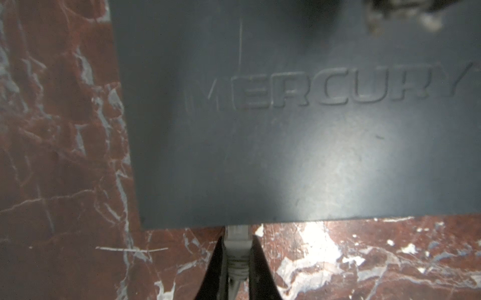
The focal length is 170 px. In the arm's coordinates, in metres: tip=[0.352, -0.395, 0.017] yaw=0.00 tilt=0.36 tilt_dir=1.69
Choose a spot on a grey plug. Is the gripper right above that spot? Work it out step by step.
Grey plug: at (237, 240)
Spot straight below the gripper: (237, 246)
Gap right in the image ≈ 0.000 m
Gap up in the image ≈ 0.012 m
Image right, in the arm's axes = (cos(yaw), sin(yaw)) = (cos(0.00), sin(0.00)) = (1.000, 0.000)
Image up, in the arm's axes = (-sin(yaw), cos(yaw)) = (0.000, 1.000)
Move = gap right × image right + gap up × image up = 0.000 × (1.000, 0.000) + 0.012 × (0.000, 1.000) = (0.000, 0.012) m
New position = tip + move = (0.352, -0.395) + (0.000, 0.012) = (0.352, -0.383) m
Length of the move = √(0.000² + 0.012²) = 0.012 m
Lined up (within 0.02 m)? 0.012 < 0.02, so yes
